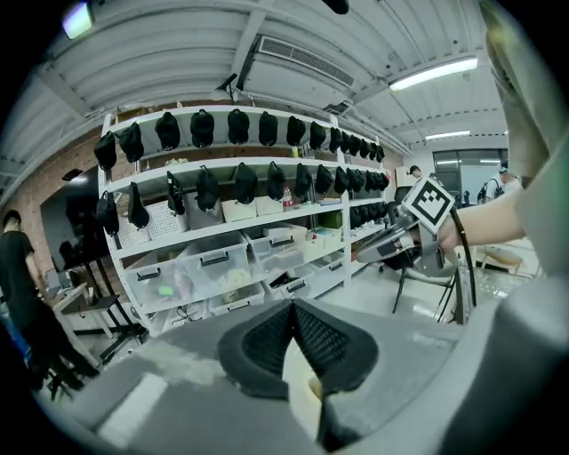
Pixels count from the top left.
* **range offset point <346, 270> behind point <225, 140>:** 0.338 m
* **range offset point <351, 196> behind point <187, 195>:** 0.844 m
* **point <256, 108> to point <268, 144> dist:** 0.296 m
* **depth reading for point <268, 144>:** 0.878 m
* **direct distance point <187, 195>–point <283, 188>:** 0.647 m
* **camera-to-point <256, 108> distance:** 0.769 m
